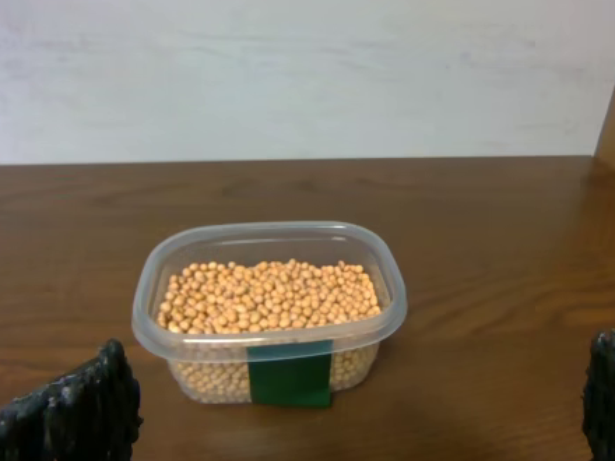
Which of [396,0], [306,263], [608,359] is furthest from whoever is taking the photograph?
[396,0]

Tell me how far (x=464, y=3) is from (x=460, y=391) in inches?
18.28

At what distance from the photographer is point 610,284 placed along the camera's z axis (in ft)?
1.259

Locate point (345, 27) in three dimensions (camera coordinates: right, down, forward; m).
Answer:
(0.047, -0.243, 0.537)

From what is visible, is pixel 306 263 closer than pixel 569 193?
Yes

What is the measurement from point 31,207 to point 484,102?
0.561 metres

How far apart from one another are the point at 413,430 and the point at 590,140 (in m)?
0.584

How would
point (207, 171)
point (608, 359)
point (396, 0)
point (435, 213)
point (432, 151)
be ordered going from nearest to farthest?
point (608, 359) < point (435, 213) < point (396, 0) < point (207, 171) < point (432, 151)

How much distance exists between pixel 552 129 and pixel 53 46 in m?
0.647

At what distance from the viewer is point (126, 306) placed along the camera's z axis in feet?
1.213

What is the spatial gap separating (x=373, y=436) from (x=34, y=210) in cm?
42.8

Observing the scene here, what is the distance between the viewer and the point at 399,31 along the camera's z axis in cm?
54.4

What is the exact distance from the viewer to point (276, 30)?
1.746 ft

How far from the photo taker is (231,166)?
594 millimetres

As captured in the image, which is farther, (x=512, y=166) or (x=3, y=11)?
(x=512, y=166)

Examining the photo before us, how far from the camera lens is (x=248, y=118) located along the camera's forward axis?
0.582 m

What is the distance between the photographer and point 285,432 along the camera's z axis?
0.884 ft

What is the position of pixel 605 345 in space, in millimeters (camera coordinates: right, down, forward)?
(60, 23, 86)

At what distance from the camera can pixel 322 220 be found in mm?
482

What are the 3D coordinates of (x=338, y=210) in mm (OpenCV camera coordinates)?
(36, -22, 501)

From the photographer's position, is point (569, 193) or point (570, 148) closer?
point (569, 193)

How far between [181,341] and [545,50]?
0.586 meters

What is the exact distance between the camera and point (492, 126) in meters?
0.618
